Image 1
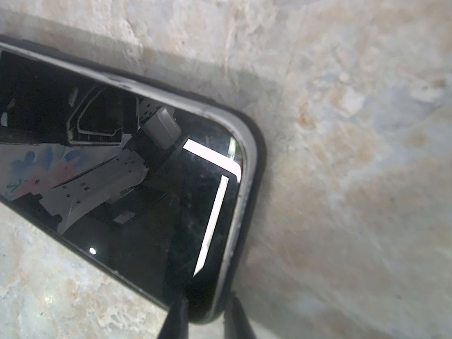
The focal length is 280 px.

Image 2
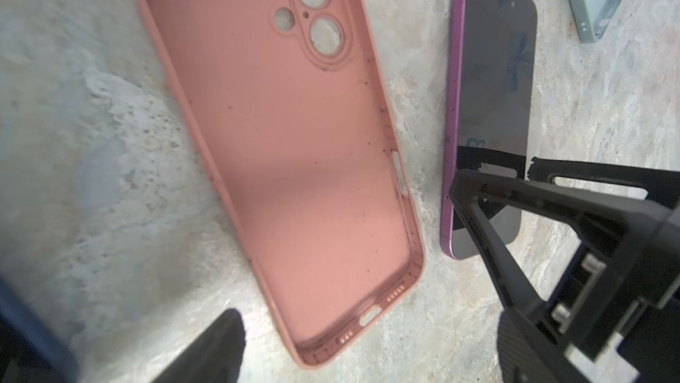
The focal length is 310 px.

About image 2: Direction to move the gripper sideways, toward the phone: right.
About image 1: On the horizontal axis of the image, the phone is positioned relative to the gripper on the left.
